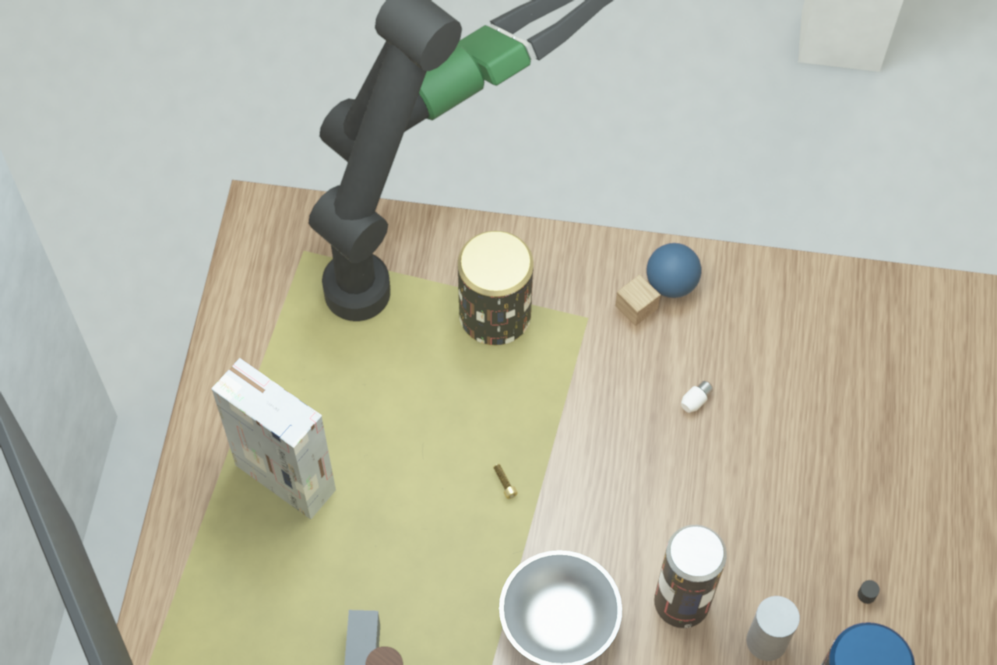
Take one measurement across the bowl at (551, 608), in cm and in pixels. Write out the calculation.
True size ≈ 11.2 cm
Edges: (500, 608), (621, 608)
Apparent size = 621 - 500 = 121 px
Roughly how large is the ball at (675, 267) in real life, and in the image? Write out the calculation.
True size ≈ 5.5 cm
Edges: (654, 289), (693, 250)
Apparent size = √((693 - 654)² + (289 - 250)²) = 55 px
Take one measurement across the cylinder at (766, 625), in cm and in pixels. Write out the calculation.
True size ≈ 3.7 cm
Edges: (753, 619), (791, 638)
Apparent size = √((791 - 753)² + (638 - 619)²) = 42 px
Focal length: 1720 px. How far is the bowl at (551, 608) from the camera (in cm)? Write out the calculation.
Depth = focal length × true size / apparent size = 1720 × 11.2 / 121 = 159.2 cm
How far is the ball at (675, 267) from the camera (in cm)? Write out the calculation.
Depth = focal length × true size / apparent size = 1720 × 5.5 / 55 = 172.0 cm
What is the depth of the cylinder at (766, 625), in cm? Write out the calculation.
Depth = focal length × true size / apparent size = 1720 × 3.7 / 42 = 151.5 cm
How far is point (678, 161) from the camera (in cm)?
268.9
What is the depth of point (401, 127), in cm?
156.4
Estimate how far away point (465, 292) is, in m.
1.676
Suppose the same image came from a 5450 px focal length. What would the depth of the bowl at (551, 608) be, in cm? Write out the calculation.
Depth = focal length × true size / apparent size = 5450 × 11.2 / 121 = 504.5 cm
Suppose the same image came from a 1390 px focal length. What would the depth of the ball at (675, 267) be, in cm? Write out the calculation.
Depth = focal length × true size / apparent size = 1390 × 5.5 / 55 = 139.0 cm
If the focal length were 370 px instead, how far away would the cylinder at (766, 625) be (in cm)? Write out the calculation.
Depth = focal length × true size / apparent size = 370 × 3.7 / 42 = 32.6 cm
